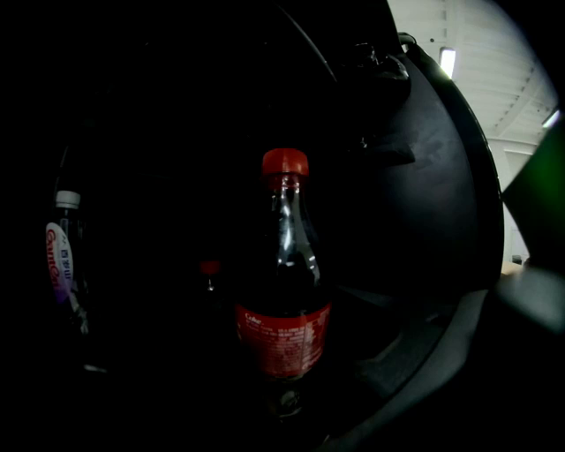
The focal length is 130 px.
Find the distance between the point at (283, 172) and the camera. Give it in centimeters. 8.4 cm
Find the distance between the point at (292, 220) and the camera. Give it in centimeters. 8.2 cm
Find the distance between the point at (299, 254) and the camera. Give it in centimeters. 7.4 cm
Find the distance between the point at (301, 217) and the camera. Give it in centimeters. 8.4 cm
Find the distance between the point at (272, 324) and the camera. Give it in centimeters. 6.3 cm
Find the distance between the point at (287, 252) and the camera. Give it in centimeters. 7.3 cm
